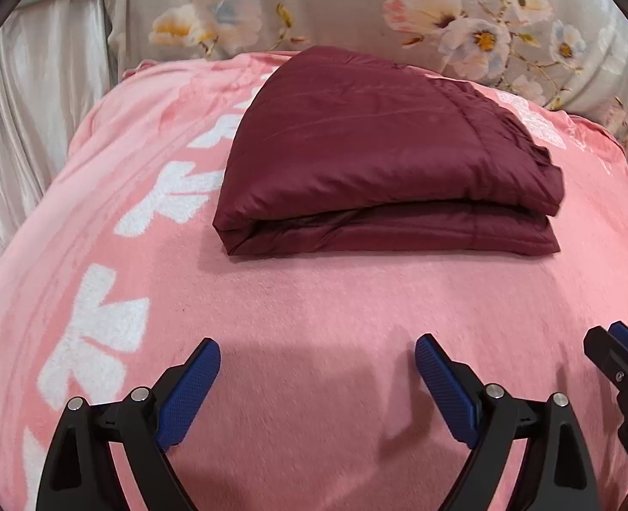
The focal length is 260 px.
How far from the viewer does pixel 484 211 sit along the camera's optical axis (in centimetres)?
13.7

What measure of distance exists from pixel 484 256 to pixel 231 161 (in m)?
0.175

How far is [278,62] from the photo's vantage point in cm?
50.0

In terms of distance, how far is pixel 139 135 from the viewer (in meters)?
0.342

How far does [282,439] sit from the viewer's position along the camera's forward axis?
92mm

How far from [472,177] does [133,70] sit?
0.752 metres

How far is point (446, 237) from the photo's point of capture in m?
0.141

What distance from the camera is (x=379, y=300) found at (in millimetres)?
136

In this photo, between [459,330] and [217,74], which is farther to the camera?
[217,74]

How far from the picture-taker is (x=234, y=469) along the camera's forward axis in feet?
0.268

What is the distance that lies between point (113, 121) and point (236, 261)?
44.2 cm

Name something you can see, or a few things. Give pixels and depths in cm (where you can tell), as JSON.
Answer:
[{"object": "pink blanket", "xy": [316, 319], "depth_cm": 13.1}, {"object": "dark maroon quilted jacket", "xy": [381, 156], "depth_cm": 12.2}, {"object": "pale satin curtain", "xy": [29, 126]}]

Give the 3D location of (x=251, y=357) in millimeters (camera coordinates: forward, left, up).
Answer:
(118, 30, -49)

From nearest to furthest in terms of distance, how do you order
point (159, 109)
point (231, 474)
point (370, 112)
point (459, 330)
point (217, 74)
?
point (231, 474) < point (459, 330) < point (370, 112) < point (159, 109) < point (217, 74)

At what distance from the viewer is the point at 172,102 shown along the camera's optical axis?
0.363 metres

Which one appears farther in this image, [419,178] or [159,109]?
[159,109]

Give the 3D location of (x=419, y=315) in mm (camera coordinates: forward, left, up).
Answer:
(128, -55, -31)

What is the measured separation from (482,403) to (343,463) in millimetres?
62
